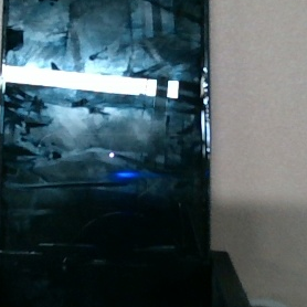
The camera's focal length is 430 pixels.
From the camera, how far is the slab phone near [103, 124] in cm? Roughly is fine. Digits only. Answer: 14
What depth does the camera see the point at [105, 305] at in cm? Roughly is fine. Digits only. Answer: 14
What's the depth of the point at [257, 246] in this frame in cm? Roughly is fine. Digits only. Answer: 16
